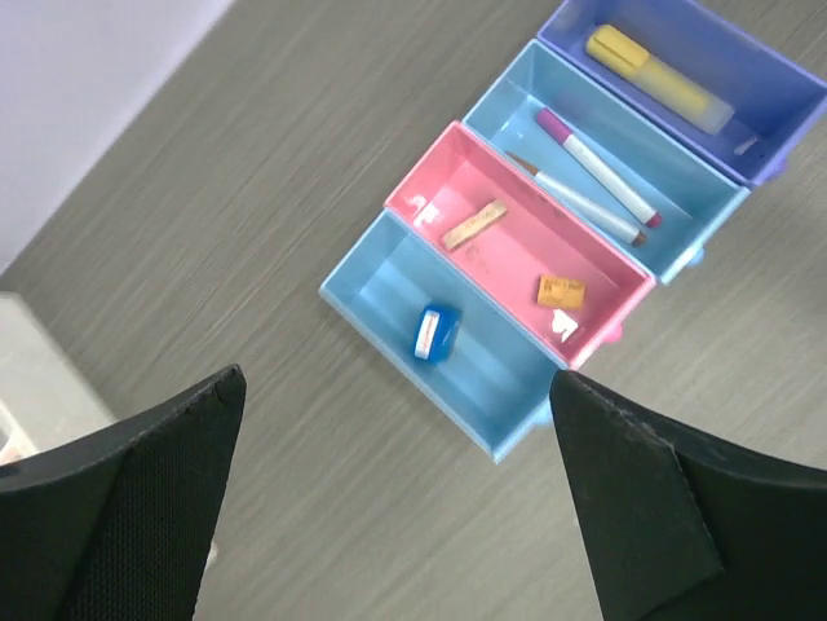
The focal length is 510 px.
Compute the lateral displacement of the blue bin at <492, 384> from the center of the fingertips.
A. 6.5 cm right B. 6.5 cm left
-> A
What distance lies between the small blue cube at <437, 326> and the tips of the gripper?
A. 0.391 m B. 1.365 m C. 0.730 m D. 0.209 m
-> D
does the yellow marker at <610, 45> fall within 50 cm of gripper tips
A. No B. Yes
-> B
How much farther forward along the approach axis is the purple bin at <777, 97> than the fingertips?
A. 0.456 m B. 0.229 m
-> B
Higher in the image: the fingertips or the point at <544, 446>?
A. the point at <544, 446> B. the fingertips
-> B
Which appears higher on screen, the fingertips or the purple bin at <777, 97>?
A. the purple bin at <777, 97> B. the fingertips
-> A
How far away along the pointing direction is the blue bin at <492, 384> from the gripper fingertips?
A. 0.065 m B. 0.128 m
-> B
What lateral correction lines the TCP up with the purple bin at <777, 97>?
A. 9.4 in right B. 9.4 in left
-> A
